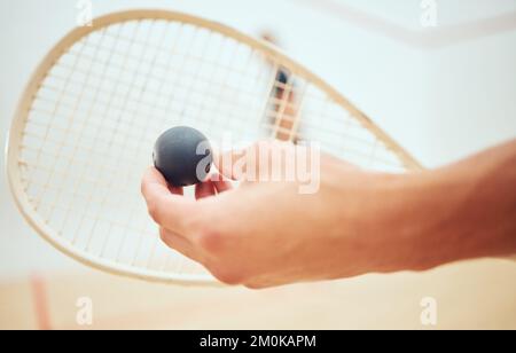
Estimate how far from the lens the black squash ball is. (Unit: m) 0.530 meters
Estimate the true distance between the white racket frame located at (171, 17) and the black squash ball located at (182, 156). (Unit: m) 0.137 meters
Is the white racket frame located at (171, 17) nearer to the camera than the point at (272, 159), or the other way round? the point at (272, 159)
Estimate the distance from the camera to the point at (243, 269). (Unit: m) 0.407 meters
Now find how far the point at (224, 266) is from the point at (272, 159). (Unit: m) 0.061 meters
